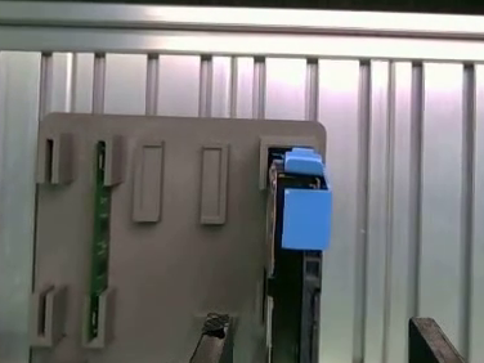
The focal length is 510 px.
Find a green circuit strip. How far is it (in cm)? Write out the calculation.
Location: (99, 277)
Opposite edges: (97, 335), (104, 143)
Apparent size = √((104 - 97)² + (335 - 143)²) = 192 px
Physical size ≈ 13.1 cm
Depth = focal length · physical size / apparent size = 510 · 13.1 / 192 = 34.8 cm
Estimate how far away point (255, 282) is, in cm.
36.8
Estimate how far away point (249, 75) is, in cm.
38.1
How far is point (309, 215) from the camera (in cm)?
22.2
